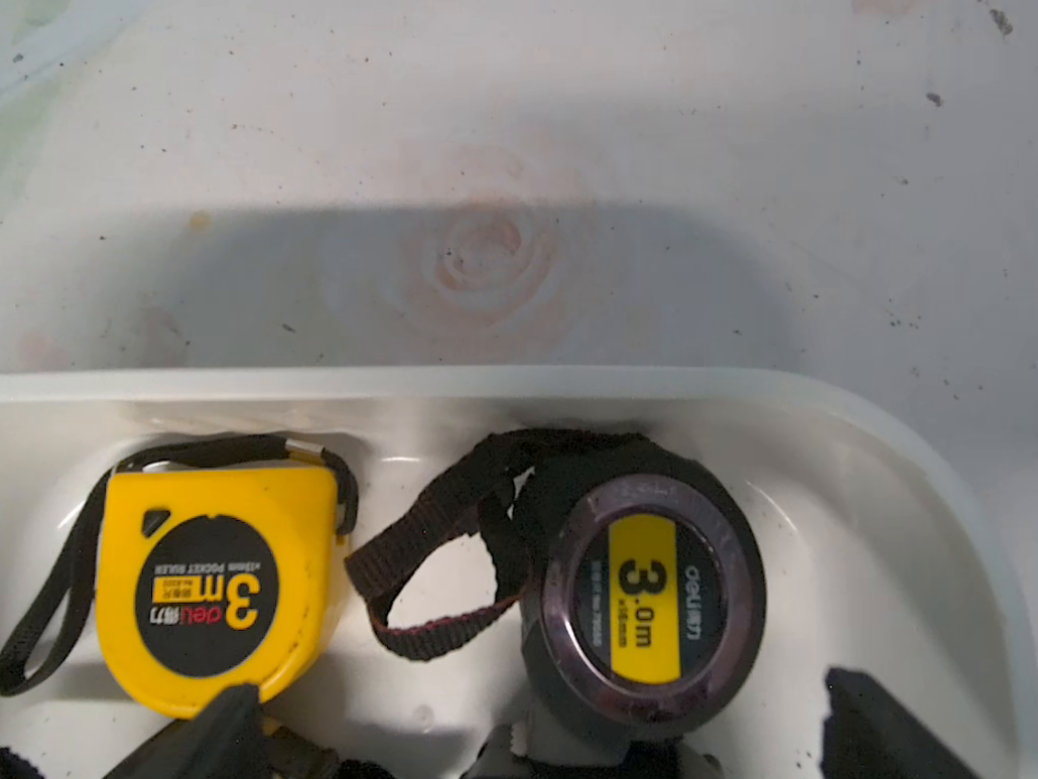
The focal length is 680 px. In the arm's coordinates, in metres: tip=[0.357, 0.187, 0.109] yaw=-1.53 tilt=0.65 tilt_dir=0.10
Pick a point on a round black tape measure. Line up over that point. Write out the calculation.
Round black tape measure: pixel (645, 612)
Spot straight below the gripper: (537, 605)
Gap right in the picture ≈ 0.024 m
Gap up in the picture ≈ -0.001 m
Picture right, in the arm's axes = (cos(yaw), sin(yaw)) = (cos(-1.53), sin(-1.53)) = (0.041, -0.999)
Picture up, in the arm's axes = (-sin(yaw), cos(yaw)) = (0.999, 0.041)
Move = gap right × picture right + gap up × picture up = 0.024 × (0.041, -0.999) + (-0.001) × (0.999, 0.041) = (0.000, -0.024) m
New position = tip + move = (0.357, 0.187) + (0.000, -0.024) = (0.357, 0.163) m
Length of the move = √(0.000² + (-0.024)²) = 0.024 m
Lined up to begin with (within 0.02 m)? 0.024 ≥ 0.02, so no
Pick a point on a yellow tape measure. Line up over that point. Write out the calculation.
Yellow tape measure: pixel (222, 582)
Spot straight below the gripper: (537, 605)
Gap right in the picture ≈ -0.076 m
Gap up in the picture ≈ 0.001 m
Picture right, in the arm's axes = (cos(yaw), sin(yaw)) = (cos(-1.53), sin(-1.53)) = (0.041, -0.999)
Picture up, in the arm's axes = (-sin(yaw), cos(yaw)) = (0.999, 0.041)
Move = gap right × picture right + gap up × picture up = -0.076 × (0.041, -0.999) + 0.001 × (0.999, 0.041) = (-0.002, 0.076) m
New position = tip + move = (0.357, 0.187) + (-0.002, 0.076) = (0.355, 0.263) m
Length of the move = √((-0.002)² + 0.076²) = 0.076 m
Lined up to begin with (within 0.02 m)? 0.076 ≥ 0.02, so no
